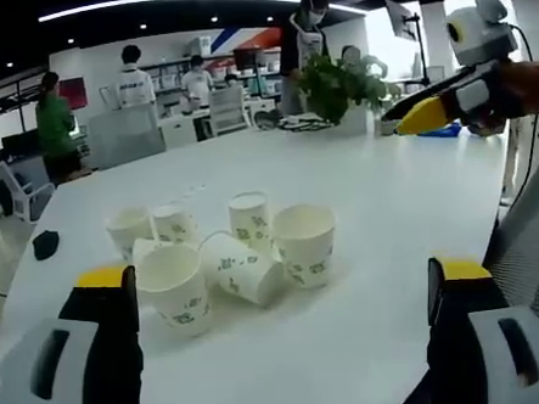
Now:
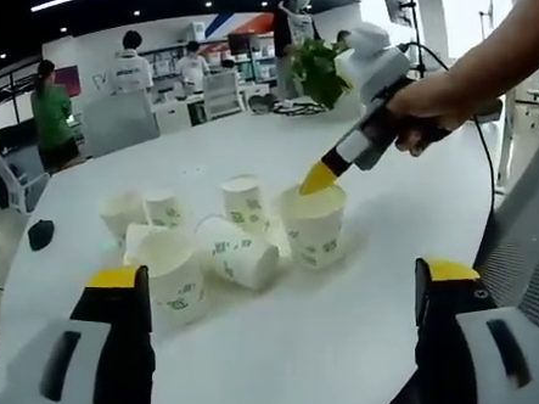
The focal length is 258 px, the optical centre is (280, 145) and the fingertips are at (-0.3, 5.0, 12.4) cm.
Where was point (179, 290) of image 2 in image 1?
[185, 304]
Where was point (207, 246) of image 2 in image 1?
[213, 262]
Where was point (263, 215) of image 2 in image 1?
[268, 232]
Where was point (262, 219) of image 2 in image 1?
[267, 236]
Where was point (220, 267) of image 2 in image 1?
[226, 282]
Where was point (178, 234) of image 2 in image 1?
[183, 249]
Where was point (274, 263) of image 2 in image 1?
[279, 279]
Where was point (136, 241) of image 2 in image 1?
[142, 255]
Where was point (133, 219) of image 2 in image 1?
[139, 234]
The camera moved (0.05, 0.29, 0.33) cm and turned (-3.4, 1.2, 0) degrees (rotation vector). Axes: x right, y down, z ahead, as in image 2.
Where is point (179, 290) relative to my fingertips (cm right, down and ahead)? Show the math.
In image 1: (185, 304)
Lens distortion: too large to triangulate
Depth ≈ 19.1 cm
Right of the camera ≈ -9.0 cm
Down from the camera ≈ 12.9 cm
Offset = (right, down, depth) − fingertips = (-9.0, 12.9, 19.1) − (-0.3, 5.0, 12.4) = (-8.7, 7.9, 6.7) cm
Is that point where the fingertips would close? no
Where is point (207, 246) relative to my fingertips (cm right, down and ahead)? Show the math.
In image 1: (213, 262)
Lens distortion: too large to triangulate
Depth ≈ 25.5 cm
Right of the camera ≈ -7.8 cm
Down from the camera ≈ 10.8 cm
Offset = (right, down, depth) − fingertips = (-7.8, 10.8, 25.5) − (-0.3, 5.0, 12.4) = (-7.5, 5.8, 13.1) cm
Is that point where the fingertips would close? no
